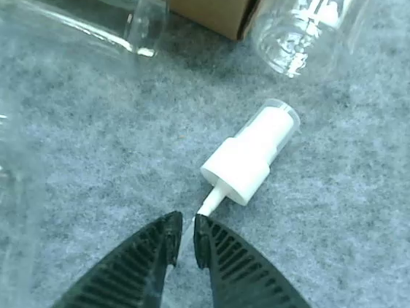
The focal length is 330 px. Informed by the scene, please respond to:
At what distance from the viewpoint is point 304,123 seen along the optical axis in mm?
145

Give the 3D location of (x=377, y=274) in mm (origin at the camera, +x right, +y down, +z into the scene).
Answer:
(72, 50, 136)

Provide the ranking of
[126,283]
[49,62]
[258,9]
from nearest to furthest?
[126,283]
[258,9]
[49,62]

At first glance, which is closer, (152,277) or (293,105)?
(152,277)

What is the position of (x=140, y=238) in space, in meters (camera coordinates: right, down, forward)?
(-0.021, 0.027, 0.105)

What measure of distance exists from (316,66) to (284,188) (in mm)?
58

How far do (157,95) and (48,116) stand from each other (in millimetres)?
46

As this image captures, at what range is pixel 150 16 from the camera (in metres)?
0.128

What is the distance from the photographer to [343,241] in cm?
13.8

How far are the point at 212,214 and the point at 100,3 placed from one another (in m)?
0.093

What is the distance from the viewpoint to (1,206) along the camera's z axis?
133mm

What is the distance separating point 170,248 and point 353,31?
0.421 ft

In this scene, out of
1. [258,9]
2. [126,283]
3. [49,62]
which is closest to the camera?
[126,283]

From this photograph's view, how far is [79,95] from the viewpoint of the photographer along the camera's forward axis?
0.142 m

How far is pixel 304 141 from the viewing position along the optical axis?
5.67 inches

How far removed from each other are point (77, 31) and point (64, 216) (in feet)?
0.250

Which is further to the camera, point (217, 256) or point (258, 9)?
point (258, 9)

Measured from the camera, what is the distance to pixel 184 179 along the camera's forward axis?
13.8 cm

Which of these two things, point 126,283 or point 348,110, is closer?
point 126,283

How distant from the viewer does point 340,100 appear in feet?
0.485

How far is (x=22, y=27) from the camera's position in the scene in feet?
0.481

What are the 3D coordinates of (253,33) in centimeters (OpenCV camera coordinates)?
(2.0, -4.9, 13.6)

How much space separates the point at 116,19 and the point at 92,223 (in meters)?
0.080
